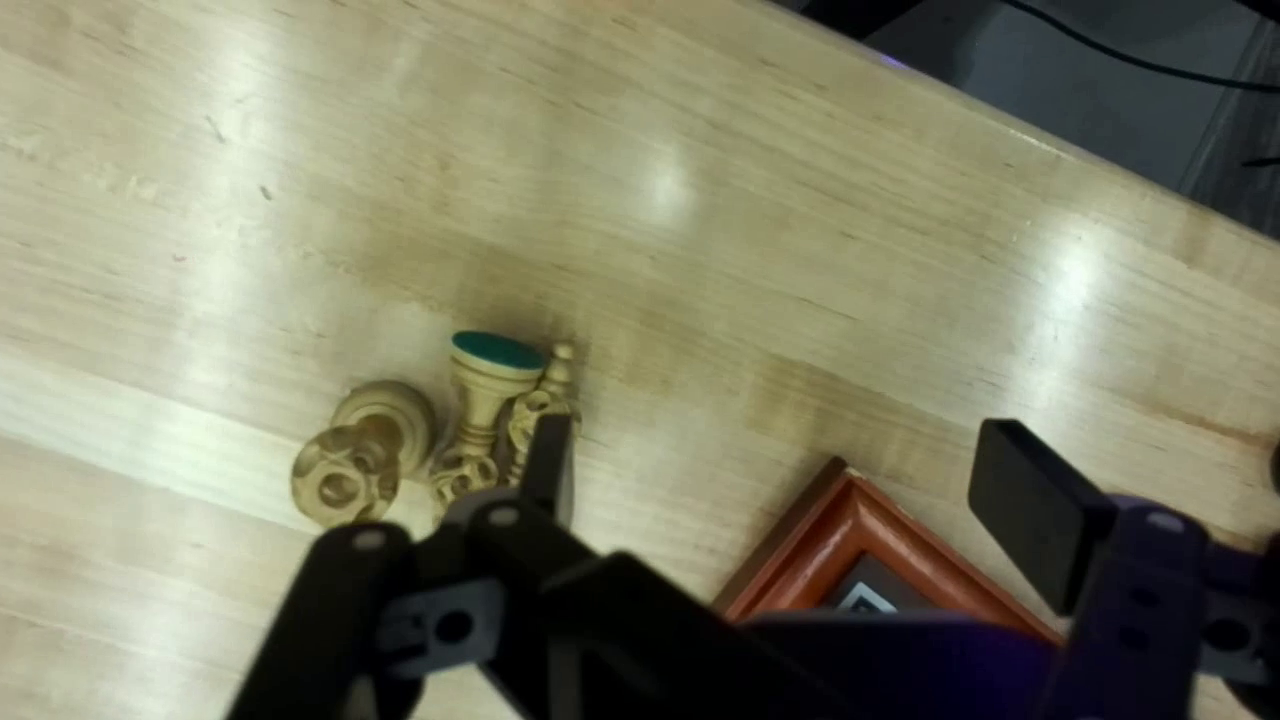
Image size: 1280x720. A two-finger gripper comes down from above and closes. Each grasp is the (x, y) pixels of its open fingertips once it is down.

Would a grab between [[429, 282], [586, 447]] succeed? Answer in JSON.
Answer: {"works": true}

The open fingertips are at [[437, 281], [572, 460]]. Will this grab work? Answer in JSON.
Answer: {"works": true}

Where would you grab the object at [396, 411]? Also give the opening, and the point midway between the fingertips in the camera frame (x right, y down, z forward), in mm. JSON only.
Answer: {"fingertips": [[353, 327], [473, 530]], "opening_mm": 65, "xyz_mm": [-62, 20, 202]}

